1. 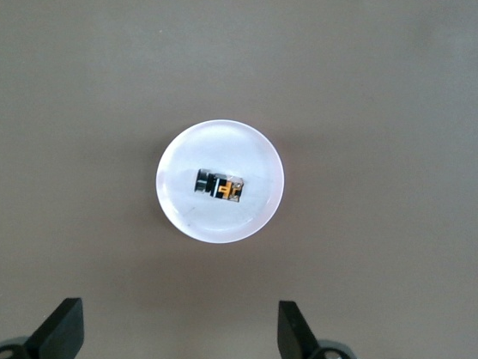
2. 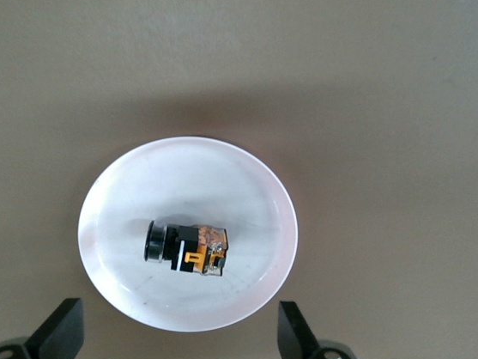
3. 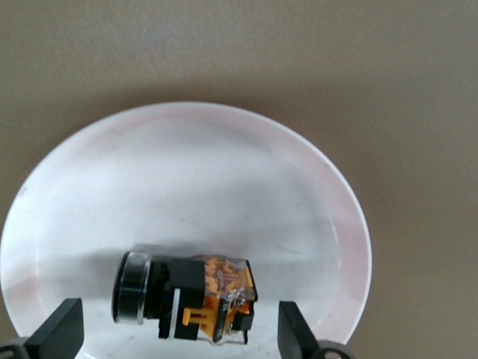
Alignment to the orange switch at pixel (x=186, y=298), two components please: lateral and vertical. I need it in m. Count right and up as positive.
(+0.002, +0.011)

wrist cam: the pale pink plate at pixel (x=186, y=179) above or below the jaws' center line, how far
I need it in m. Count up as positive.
+0.063

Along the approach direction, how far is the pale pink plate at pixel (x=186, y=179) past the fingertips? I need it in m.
0.009

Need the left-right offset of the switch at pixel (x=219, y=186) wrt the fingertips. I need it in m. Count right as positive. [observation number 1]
+0.033

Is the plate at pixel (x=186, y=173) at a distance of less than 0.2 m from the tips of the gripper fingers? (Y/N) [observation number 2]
Y

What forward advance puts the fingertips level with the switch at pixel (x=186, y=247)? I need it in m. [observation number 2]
0.101

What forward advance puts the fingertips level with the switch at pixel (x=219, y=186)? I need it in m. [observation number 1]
0.306

